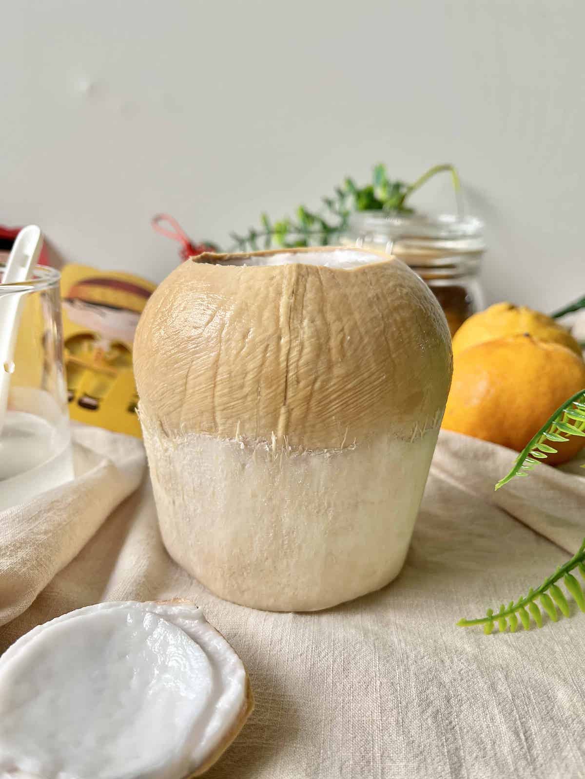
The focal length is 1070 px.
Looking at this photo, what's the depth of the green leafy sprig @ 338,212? The depth is 55.8 cm.
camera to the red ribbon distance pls Looks like 55.8 cm.
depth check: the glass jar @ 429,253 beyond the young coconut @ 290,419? Yep
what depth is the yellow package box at About 52.7 cm from the camera.
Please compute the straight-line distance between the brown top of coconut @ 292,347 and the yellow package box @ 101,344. Roughly 19.5 cm.
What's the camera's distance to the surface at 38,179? The depth is 55.2 cm.
